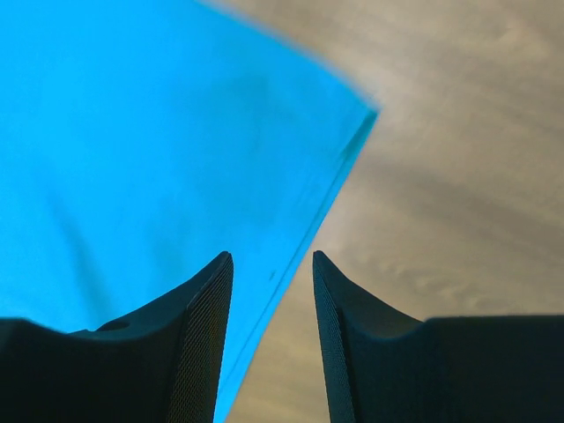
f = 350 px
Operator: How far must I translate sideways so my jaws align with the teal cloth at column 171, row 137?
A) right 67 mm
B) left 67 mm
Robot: B
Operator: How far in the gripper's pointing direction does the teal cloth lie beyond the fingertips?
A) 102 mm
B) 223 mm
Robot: A
